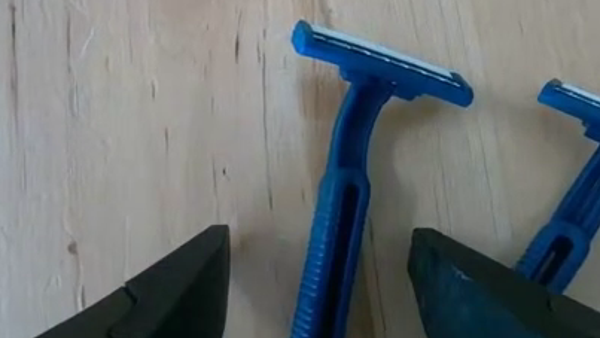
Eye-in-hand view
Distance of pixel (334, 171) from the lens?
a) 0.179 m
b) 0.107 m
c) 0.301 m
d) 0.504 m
b
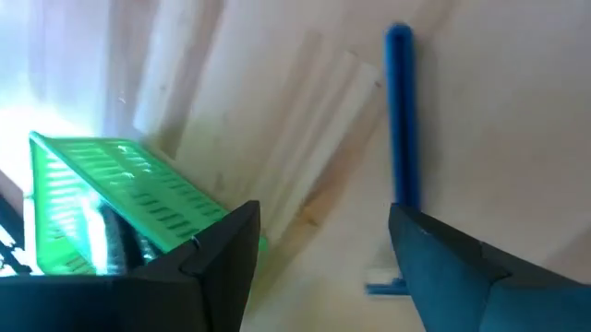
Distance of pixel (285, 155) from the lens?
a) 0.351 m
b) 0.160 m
b
